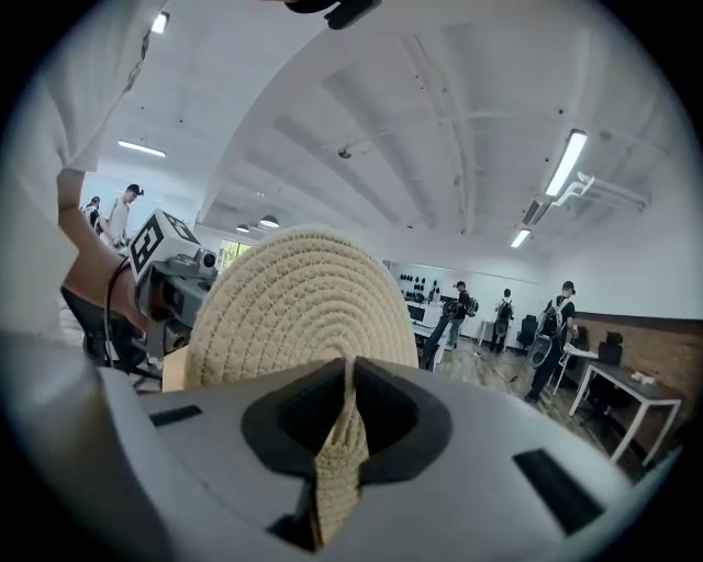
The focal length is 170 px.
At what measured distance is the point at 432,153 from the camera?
2.299m

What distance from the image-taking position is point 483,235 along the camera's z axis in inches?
174.07

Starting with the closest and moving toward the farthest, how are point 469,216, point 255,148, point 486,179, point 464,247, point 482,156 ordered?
point 482,156
point 486,179
point 255,148
point 469,216
point 464,247

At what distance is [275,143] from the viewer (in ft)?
8.727

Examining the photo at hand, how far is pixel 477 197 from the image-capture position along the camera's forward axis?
289.4 centimetres

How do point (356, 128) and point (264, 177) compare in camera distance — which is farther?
point (264, 177)

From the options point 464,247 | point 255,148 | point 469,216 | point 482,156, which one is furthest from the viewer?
point 464,247

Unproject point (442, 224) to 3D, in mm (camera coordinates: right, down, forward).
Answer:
(3045, -1768, 4956)

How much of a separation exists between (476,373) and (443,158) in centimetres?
376.1

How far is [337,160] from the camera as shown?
3166 millimetres

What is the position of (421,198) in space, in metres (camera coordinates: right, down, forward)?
(1.839, -2.067, 3.870)

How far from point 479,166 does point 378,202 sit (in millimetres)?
2897

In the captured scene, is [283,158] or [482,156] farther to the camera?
[283,158]

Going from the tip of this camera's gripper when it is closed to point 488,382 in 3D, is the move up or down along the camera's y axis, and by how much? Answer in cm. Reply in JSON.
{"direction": "down", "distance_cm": 156.9}

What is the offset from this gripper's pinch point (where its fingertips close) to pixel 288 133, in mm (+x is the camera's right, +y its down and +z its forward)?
(-1159, -2770, 2314)

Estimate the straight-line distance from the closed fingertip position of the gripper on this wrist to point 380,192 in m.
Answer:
4.719

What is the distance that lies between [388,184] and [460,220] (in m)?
2.389

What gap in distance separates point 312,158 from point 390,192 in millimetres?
2104

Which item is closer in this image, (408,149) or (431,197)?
(408,149)

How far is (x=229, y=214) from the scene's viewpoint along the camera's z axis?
5.656 metres

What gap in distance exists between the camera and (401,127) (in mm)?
1976

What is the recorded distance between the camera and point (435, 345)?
4.259 ft

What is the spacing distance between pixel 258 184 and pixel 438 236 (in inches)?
240.99

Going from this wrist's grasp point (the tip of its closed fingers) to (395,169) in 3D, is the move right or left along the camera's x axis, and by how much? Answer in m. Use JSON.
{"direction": "right", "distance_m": 0.916}

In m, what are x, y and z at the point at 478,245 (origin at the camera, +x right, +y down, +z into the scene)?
(4.136, -1.046, 4.530)

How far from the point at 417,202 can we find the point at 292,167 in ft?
10.780

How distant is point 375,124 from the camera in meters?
2.047
